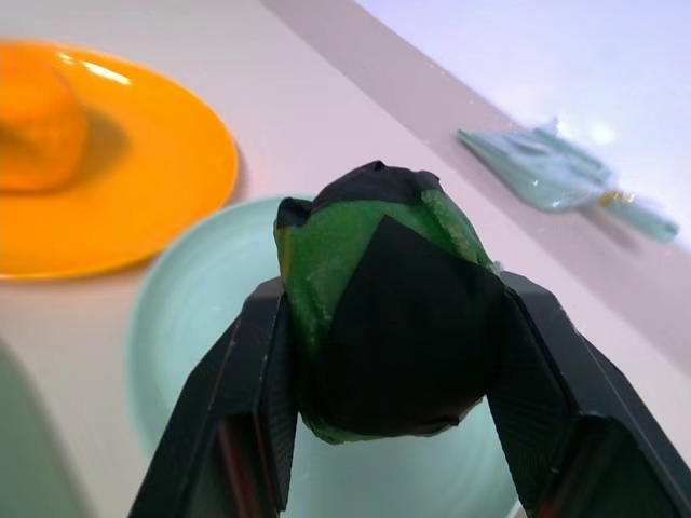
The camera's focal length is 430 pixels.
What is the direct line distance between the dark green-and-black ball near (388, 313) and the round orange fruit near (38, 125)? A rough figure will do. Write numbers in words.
twenty-three centimetres
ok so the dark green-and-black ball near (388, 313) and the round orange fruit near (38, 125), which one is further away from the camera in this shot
the round orange fruit
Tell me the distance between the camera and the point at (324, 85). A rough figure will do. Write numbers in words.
forty-four centimetres
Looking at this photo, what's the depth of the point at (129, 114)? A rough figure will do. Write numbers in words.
thirty centimetres
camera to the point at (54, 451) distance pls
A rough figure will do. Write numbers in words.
sixteen centimetres
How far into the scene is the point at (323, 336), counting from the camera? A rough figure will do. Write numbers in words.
seven centimetres
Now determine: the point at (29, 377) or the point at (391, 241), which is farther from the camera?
the point at (29, 377)
